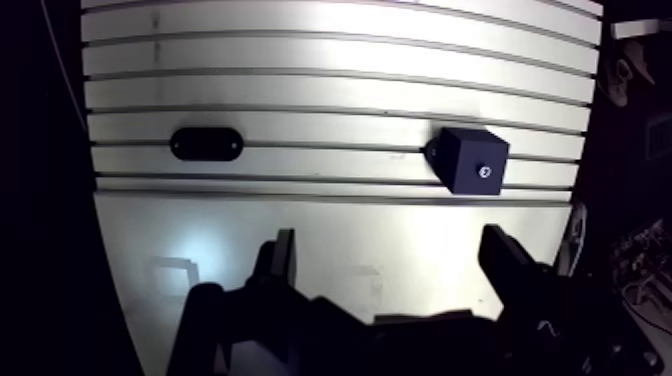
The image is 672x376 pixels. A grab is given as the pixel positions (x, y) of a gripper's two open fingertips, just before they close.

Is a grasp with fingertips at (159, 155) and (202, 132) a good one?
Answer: No

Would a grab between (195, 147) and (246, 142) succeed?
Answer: No

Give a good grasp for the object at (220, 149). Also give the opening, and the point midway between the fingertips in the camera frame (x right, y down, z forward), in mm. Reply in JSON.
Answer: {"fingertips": [[202, 123], [204, 167]], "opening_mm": 63, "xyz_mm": [-163, -64, 509]}

